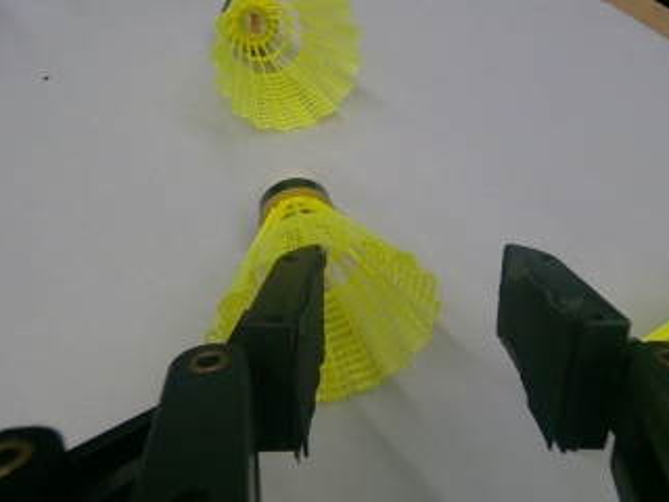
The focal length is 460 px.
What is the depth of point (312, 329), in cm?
8.2
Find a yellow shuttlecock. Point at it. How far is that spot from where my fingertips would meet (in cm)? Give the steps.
Where the fingertips would meet: at (409, 277), depth ≈ 11.2 cm
Yellow shuttlecock: at (287, 47), depth ≈ 22.2 cm
Forward = object depth − fingertip depth = 22.2 − 11.2 = 11.0 cm
Right of the fingertips ≈ -5.1 cm
Down from the fingertips ≈ -10.6 cm
Distance = √(forward² + right² + down²) = √(11.0² + (-5.1)² + (-10.6)²) = 16.1 cm
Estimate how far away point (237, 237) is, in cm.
17.4
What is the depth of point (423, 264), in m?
0.180
